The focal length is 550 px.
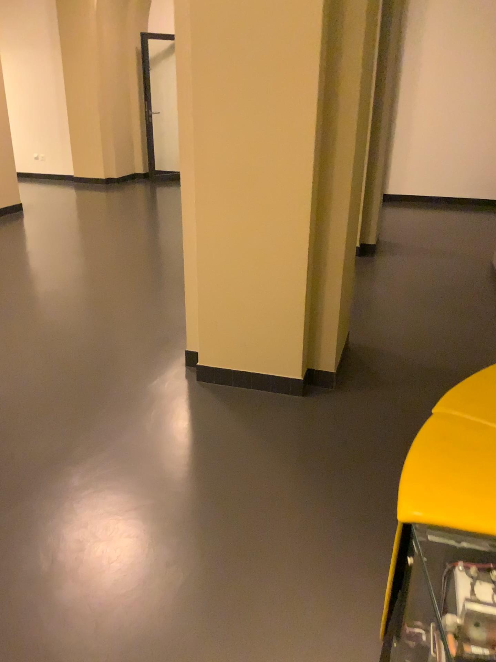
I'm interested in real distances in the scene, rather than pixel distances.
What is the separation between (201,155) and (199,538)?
1591mm

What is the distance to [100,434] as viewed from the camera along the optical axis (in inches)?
93.9

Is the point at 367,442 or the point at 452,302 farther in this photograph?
the point at 452,302

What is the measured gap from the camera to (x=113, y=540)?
5.94ft

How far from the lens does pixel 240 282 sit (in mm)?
2568

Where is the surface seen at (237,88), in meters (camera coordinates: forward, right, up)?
(2.26, -0.04, 0.97)

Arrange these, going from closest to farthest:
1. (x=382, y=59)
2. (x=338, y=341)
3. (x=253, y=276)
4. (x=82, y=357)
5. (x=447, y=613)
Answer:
(x=447, y=613), (x=253, y=276), (x=338, y=341), (x=82, y=357), (x=382, y=59)

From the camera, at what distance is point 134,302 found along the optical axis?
385cm

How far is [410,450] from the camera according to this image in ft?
4.79

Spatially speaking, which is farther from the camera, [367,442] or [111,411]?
[111,411]

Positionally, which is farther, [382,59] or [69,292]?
[382,59]

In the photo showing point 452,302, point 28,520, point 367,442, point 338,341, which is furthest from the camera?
point 452,302

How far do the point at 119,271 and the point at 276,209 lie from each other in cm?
234

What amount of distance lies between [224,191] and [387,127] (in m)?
2.86

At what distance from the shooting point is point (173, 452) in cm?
227

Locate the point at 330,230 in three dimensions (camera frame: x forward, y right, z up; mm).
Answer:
(2451, 374, 418)

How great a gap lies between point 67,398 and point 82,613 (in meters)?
1.26

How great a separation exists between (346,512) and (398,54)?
405 centimetres

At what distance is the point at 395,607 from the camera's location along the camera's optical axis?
132cm

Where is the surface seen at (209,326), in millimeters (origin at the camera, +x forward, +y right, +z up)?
(2725, -187, -10)

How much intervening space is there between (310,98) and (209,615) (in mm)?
1861

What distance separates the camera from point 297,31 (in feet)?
6.95

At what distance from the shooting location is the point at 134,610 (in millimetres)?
1567
